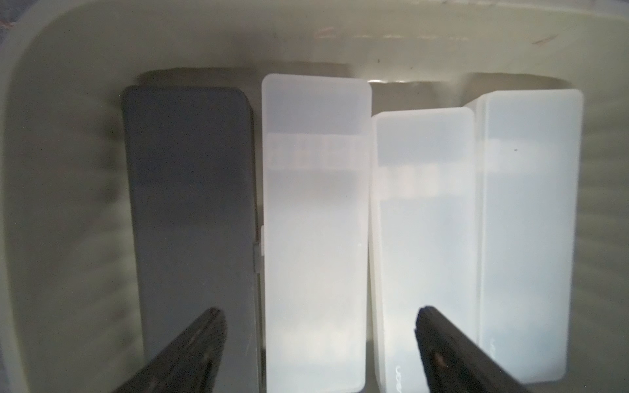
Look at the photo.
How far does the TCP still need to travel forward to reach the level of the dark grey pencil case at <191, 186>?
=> 5.6 cm
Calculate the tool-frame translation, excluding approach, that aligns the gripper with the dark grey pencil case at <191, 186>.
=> 7.4 cm to the left, 3.2 cm up
